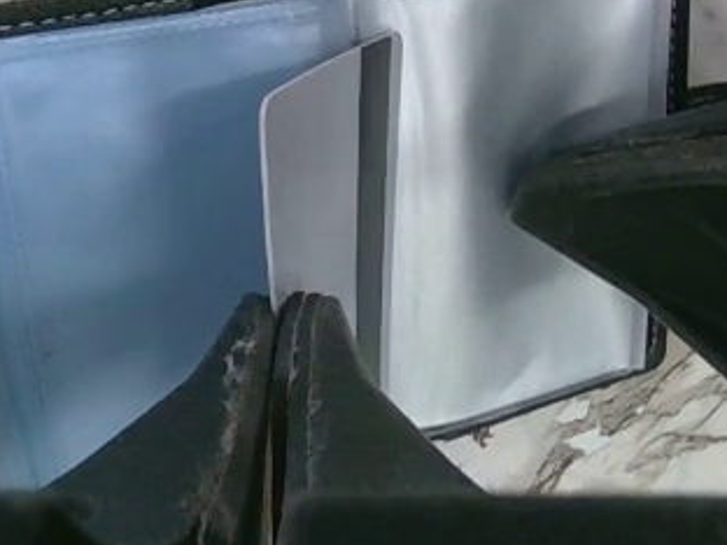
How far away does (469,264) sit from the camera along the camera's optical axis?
19.9 cm

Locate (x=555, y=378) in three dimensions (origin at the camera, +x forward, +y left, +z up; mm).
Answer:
(223, -42, -23)

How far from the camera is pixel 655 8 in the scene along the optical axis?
193 millimetres

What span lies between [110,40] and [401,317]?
78 mm

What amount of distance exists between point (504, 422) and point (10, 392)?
10.8cm

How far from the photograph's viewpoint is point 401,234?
189 mm

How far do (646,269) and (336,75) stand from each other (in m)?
0.064

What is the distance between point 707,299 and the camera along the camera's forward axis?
173mm

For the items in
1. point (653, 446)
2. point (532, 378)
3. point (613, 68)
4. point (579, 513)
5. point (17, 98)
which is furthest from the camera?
point (653, 446)

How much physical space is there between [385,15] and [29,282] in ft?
0.243

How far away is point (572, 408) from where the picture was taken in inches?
9.21

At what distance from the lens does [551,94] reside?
190 millimetres

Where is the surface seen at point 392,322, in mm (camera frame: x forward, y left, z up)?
(196, -5, -9)

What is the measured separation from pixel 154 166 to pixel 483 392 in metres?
0.089

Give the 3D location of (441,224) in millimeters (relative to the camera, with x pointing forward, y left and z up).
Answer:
(192, -15, 9)

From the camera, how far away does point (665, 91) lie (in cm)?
20.2

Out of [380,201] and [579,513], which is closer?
[579,513]

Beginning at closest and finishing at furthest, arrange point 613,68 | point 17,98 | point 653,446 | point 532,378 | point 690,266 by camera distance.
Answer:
1. point 17,98
2. point 690,266
3. point 613,68
4. point 532,378
5. point 653,446

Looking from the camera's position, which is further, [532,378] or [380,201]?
[532,378]

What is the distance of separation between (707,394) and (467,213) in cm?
9.8

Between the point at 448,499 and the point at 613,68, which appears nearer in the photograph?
the point at 448,499

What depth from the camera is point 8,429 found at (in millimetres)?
169

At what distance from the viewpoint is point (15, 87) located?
0.149 meters
